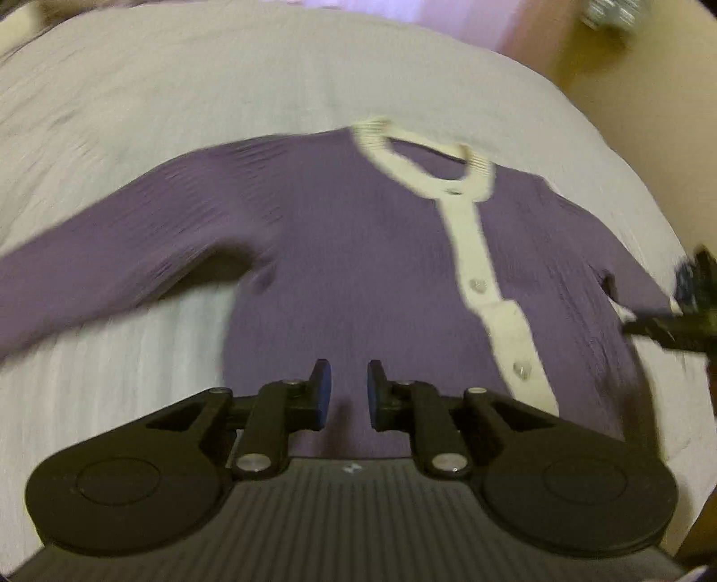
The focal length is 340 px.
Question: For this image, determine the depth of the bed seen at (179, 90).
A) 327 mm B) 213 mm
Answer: A

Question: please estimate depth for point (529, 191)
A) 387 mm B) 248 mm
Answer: A

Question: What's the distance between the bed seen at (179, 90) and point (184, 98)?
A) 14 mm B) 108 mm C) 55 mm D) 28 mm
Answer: D

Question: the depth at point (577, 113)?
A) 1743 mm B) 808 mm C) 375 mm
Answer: B

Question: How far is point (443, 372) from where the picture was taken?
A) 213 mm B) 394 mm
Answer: A

